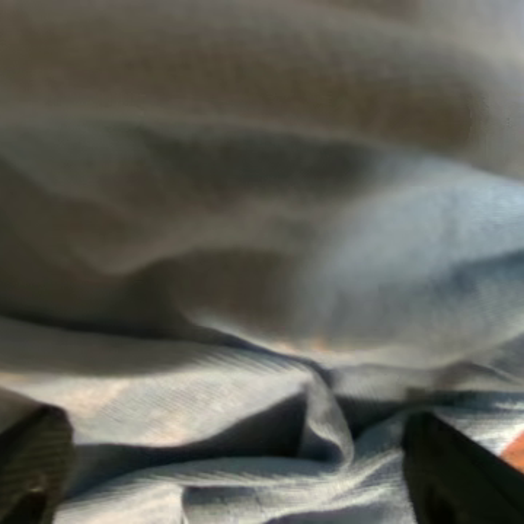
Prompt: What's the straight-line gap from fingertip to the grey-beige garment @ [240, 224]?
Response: The fingertips are 48 millimetres from the grey-beige garment @ [240, 224].

